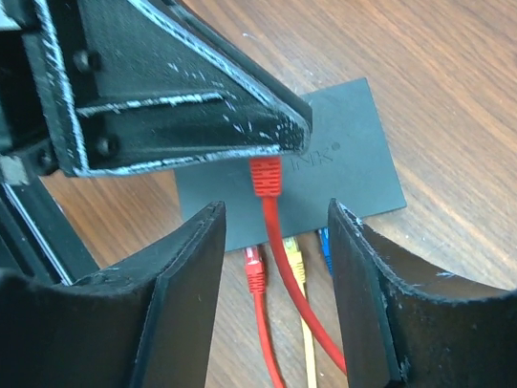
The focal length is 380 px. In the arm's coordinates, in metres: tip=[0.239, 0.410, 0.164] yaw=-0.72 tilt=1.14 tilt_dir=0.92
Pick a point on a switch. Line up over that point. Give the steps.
Switch: at (347, 163)
Where the gripper would land: (279, 213)
Offset right in the picture ≈ 0.034 m
Offset up in the picture ≈ 0.048 m
Picture right, in the arm's axes = (cos(yaw), sin(yaw)) = (cos(-0.72), sin(-0.72)) = (0.752, -0.659)
Picture up, in the arm's axes = (-sin(yaw), cos(yaw)) = (0.659, 0.752)
Move = offset right · picture right + offset up · picture up = 0.034 · (0.752, -0.659) + 0.048 · (0.659, 0.752) = (0.057, 0.014) m
Goal = tip + move = (0.239, 0.410) + (0.057, 0.014) = (0.296, 0.424) m
Distance to move = √(0.057² + 0.014²) = 0.059 m
Lined up to begin with (within 0.02 m)? 0.059 ≥ 0.02, so no
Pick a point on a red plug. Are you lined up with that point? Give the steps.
Red plug: at (266, 174)
Where the gripper would land: (279, 213)
Offset right in the picture ≈ -0.003 m
Offset up in the picture ≈ 0.014 m
Picture right, in the arm's axes = (cos(yaw), sin(yaw)) = (cos(-0.72), sin(-0.72)) = (0.752, -0.659)
Picture up, in the arm's axes = (-sin(yaw), cos(yaw)) = (0.659, 0.752)
Move = offset right · picture right + offset up · picture up = -0.003 · (0.752, -0.659) + 0.014 · (0.659, 0.752) = (0.007, 0.013) m
Goal = tip + move = (0.239, 0.410) + (0.007, 0.013) = (0.246, 0.423) m
Distance to move = √(0.007² + 0.013²) = 0.015 m
Lined up (within 0.02 m)? 0.015 < 0.02, so yes
